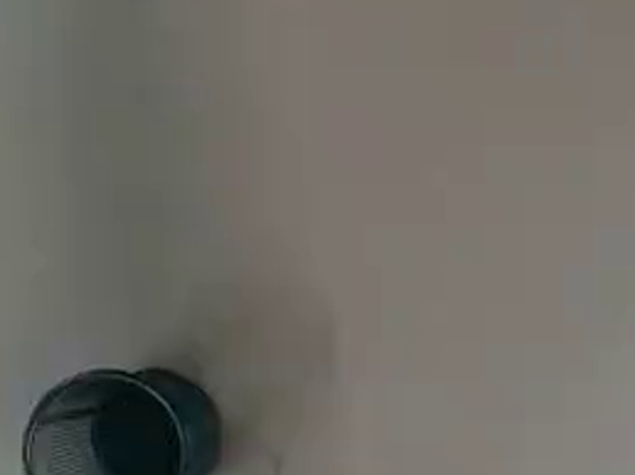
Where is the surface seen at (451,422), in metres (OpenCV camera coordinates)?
(0.083, 0.114, 0.577)

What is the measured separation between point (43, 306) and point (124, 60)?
163 millimetres

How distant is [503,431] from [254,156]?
9.07 inches

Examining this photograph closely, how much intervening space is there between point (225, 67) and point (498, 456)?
29.5 centimetres

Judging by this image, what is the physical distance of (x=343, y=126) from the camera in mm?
604

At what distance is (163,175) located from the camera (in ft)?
2.019

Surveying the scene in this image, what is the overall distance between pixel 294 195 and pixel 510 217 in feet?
0.442

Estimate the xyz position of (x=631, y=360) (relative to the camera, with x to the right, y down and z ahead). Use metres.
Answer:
(0.193, 0.075, 0.567)

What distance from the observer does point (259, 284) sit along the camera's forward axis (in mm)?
601

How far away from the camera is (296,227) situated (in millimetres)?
601

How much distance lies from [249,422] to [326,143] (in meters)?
0.179

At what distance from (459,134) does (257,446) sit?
23.1 centimetres

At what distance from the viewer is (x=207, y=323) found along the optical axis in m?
0.602

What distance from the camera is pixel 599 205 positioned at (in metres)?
0.579

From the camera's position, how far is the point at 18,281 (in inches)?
24.43

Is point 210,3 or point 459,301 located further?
point 210,3

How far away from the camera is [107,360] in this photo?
608mm

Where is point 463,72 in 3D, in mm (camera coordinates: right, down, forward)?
(91, -100, 598)

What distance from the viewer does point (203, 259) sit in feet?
1.991
